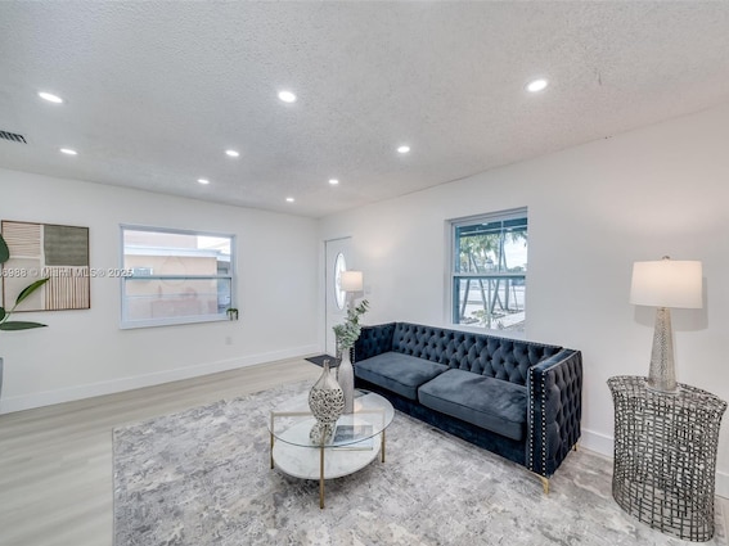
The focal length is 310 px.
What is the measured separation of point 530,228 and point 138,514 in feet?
12.1

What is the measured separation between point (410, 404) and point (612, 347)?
1.79 meters

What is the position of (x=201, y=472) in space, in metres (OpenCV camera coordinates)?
(-1.20, 1.48, 2.34)

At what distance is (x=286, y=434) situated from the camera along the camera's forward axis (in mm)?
2224

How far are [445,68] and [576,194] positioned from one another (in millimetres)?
1741

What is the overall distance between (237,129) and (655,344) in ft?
11.1

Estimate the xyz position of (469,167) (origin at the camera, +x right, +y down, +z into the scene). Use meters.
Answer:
(1.12, -1.11, 3.16)

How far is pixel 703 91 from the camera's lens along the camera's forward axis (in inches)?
70.4

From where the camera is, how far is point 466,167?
3164 mm

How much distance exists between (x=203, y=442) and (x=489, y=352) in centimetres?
276

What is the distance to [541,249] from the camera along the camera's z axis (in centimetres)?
282

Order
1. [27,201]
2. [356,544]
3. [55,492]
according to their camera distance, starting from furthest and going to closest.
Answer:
[27,201] → [55,492] → [356,544]

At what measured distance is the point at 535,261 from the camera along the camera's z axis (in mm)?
2870

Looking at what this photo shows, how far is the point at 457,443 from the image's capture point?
8.57 ft

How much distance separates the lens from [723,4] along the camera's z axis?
1226mm

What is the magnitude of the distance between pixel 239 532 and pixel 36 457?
211 cm

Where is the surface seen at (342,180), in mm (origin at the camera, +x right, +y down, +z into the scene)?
(-245, -1107, 3666)

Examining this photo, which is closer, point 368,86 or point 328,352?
point 368,86

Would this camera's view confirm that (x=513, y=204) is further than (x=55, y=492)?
Yes

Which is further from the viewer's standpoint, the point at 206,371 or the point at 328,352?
the point at 328,352

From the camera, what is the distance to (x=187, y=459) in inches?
98.7

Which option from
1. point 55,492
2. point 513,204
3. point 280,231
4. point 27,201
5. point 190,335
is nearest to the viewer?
point 55,492

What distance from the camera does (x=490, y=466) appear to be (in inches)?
89.8
